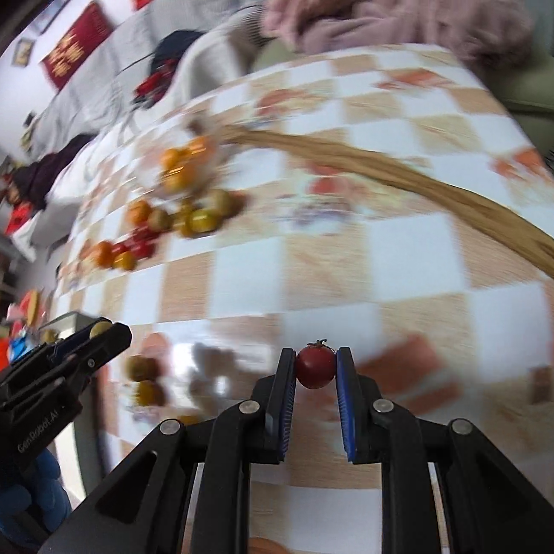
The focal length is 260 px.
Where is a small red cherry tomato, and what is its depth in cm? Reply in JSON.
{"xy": [315, 367], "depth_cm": 10.7}
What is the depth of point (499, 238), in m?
0.153
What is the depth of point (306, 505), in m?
0.138
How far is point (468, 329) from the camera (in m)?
0.149
